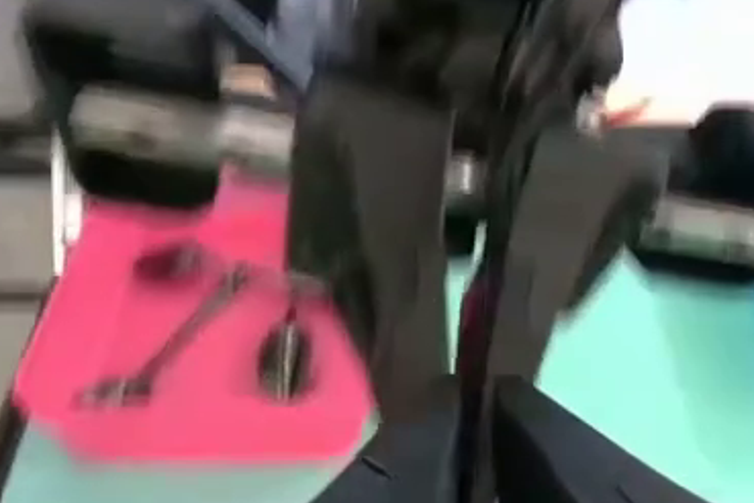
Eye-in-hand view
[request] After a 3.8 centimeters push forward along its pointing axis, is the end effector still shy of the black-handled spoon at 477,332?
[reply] No
